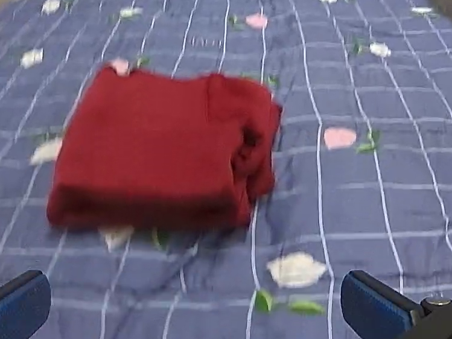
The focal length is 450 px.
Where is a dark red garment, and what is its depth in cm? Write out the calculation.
Position in the image: (158, 151)
Endpoints: (62, 145), (271, 159)
Span in pixels = √((271 - 62)² + (159 - 145)²) = 209 px
Physical span ≈ 21.1 cm
Depth = focal length · physical span / span in pixels = 450 · 21.1 / 209 = 45.4 cm
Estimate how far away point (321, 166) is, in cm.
48.6
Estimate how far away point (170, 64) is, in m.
0.686
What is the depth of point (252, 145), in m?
0.442
